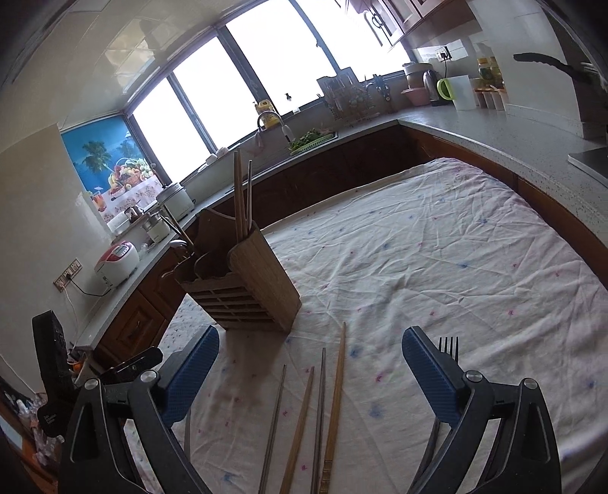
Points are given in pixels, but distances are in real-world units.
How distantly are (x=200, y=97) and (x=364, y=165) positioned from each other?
169.3 centimetres

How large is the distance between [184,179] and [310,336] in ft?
7.766

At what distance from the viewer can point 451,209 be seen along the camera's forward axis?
33.9 cm

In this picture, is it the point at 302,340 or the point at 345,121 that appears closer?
the point at 302,340

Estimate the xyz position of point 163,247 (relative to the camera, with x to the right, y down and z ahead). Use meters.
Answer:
(-0.858, -0.078, 1.186)

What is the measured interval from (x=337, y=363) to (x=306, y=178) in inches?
46.95

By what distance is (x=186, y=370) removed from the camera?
0.252ft

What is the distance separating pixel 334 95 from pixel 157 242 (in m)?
1.567

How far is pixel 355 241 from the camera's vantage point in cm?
40.2

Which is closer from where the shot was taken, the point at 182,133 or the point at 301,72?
the point at 301,72

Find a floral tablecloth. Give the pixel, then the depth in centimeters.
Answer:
(436,266), 27.1 centimeters

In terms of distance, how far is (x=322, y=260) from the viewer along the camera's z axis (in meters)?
0.405

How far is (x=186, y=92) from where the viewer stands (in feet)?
5.123

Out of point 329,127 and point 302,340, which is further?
point 329,127

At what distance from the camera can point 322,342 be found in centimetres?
27.0

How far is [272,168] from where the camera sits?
1292 millimetres

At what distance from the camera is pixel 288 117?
1.522 metres

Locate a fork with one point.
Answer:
(448, 348)

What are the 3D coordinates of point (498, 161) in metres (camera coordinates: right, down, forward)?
(0.383, -0.200, 0.324)
